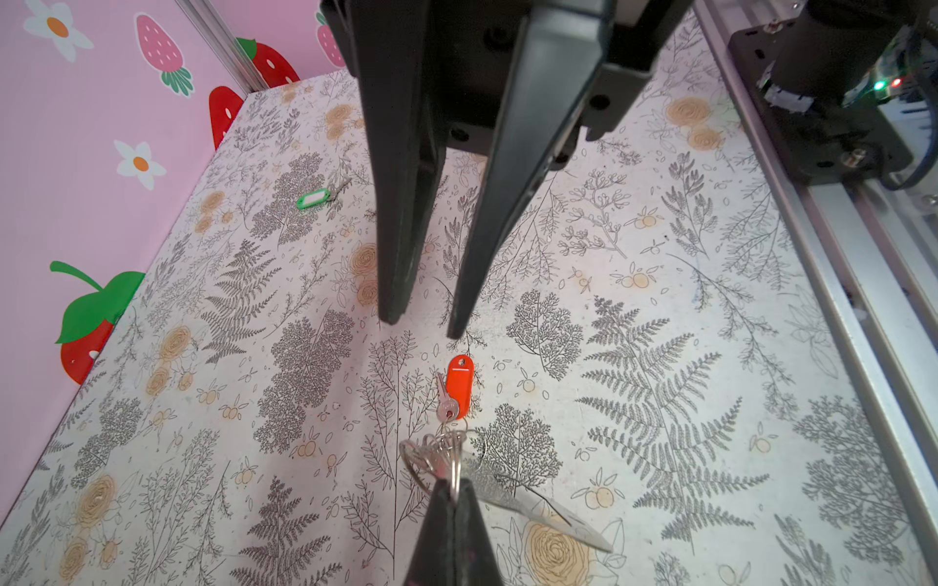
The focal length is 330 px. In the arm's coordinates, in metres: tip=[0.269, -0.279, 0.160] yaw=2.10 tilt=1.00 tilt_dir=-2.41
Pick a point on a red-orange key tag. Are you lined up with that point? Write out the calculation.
Red-orange key tag: at (460, 369)
Where the gripper would land if lowered vertically: (520, 499)
Error right in the picture ≈ -0.039 m
Error up in the picture ≈ 0.088 m
Picture right, in the arm's axes = (cos(yaw), sin(yaw)) = (cos(2.10), sin(2.10)) = (-0.505, 0.863)
Picture up, in the arm's axes = (-sin(yaw), cos(yaw)) = (-0.863, -0.505)
Move = error right × picture right + error up × picture up = -0.039 × (-0.505, 0.863) + 0.088 × (-0.863, -0.505) = (-0.056, -0.078) m
Goal = tip + move = (0.269, -0.279) + (-0.056, -0.078) = (0.213, -0.357) m
Length of the move = √((-0.056)² + (-0.078)²) = 0.096 m
Lined up (within 0.02 m)? 0.096 ≥ 0.02, so no
